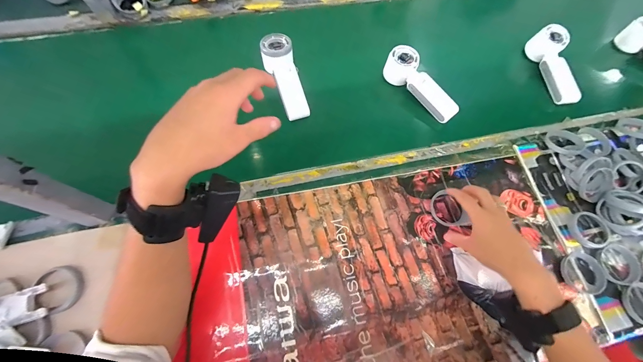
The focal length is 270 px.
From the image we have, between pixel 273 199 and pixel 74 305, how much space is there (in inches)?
11.53

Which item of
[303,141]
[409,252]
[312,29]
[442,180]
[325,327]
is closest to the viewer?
[325,327]

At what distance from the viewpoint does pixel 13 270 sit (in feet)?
1.200

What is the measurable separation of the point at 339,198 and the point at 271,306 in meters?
0.188

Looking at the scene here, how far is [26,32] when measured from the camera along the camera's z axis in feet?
1.840

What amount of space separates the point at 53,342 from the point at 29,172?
217 mm

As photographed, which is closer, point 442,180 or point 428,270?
point 428,270

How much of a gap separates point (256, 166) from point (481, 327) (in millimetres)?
430

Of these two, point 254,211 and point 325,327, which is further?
point 254,211

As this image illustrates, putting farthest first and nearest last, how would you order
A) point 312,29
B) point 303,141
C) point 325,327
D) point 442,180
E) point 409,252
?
point 312,29
point 303,141
point 442,180
point 409,252
point 325,327

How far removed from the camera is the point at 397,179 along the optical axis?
457 mm

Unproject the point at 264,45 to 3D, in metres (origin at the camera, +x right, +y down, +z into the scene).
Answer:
(-0.105, -0.251, 0.502)

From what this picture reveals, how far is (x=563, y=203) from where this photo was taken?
46.0 centimetres

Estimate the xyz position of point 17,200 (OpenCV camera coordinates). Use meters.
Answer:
(-0.323, 0.021, 0.289)

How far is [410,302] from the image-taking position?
0.390 m

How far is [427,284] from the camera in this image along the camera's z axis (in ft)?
1.314

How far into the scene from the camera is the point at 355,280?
39.8 cm

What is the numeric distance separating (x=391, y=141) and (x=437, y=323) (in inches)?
13.13

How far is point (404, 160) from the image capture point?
1.569 feet

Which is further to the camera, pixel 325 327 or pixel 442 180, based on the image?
pixel 442 180

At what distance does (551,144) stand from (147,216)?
0.631m

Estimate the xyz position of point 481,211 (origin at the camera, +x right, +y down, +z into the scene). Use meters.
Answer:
(0.232, 0.044, 0.392)

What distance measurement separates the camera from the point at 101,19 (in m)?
0.562
